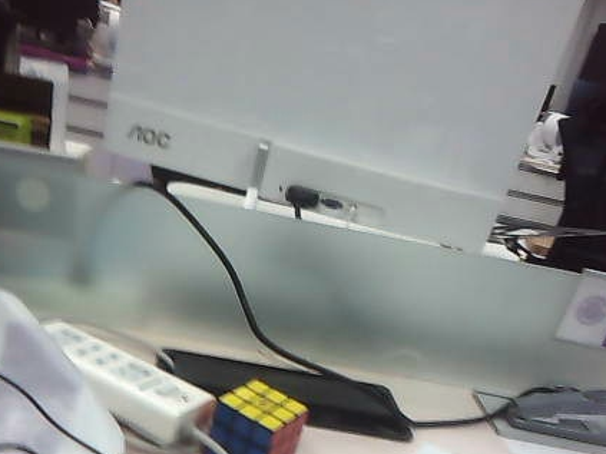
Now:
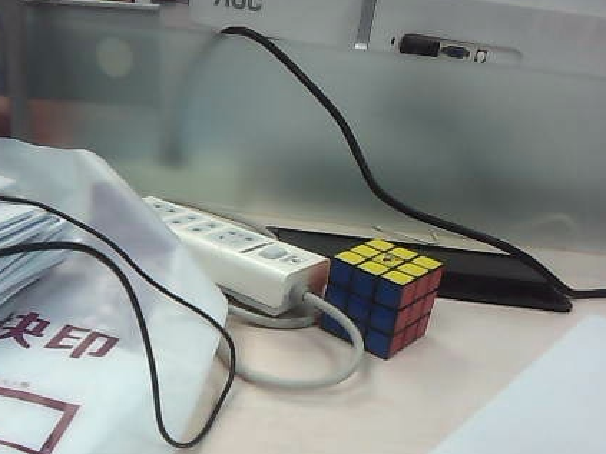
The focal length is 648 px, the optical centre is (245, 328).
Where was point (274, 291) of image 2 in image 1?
[165, 427]
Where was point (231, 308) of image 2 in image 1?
[126, 439]
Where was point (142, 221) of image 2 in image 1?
[51, 363]
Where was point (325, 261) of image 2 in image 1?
[212, 400]
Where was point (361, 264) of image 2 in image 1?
[241, 408]
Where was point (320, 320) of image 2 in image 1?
[203, 450]
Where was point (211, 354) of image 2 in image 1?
out of view
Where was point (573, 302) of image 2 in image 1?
[414, 432]
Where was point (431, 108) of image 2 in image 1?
[307, 258]
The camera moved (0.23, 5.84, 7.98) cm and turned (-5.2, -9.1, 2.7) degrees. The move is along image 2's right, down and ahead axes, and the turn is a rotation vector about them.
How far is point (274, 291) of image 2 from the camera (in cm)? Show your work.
Same point in image 1: (165, 427)
Lens distortion: small
With the camera's turn undone = (165, 427) rotated by (5.2, 9.1, -2.7) degrees = (272, 368)
Parallax in y = 368 - 291 = 77 px
Pixels from centre = 368 - 328 = 40 px
Depth = (focal length * move down - pixels from centre * move ahead) / parallax = (648 * 5.84 - 40 * 7.98) / 77 = (3784.32 - 319.2) / 77 = 3465.12 / 77 = 45.0 cm
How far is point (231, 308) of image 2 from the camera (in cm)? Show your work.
Same point in image 1: (126, 439)
Lens distortion: small
With the camera's turn undone = (126, 439) rotated by (5.2, 9.1, -2.7) degrees = (235, 381)
Parallax in y = 381 - 308 = 73 px
Pixels from centre = 381 - 328 = 53 px
Depth = (focal length * move down - pixels from centre * move ahead) / parallax = (648 * 5.84 - 53 * 7.98) / 73 = (3784.32 - 422.94) / 73 = 3361.38 / 73 = 46.0 cm
